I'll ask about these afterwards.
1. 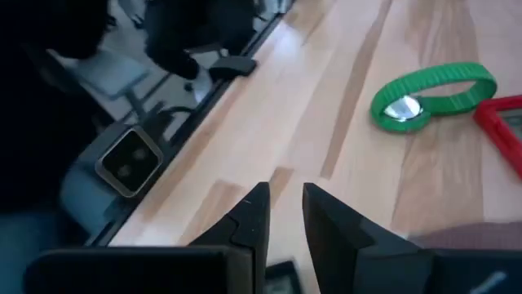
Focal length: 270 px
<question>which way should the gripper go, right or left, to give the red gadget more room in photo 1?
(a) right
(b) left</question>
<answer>(b)</answer>
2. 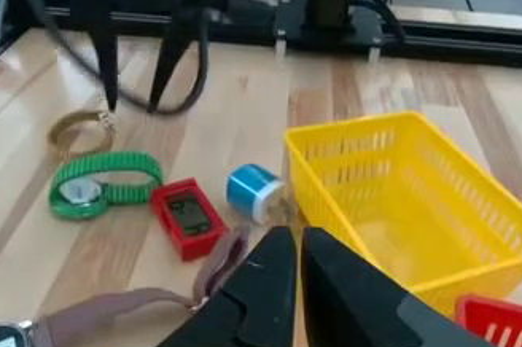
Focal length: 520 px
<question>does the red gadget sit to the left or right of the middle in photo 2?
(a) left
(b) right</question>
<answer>(a)</answer>
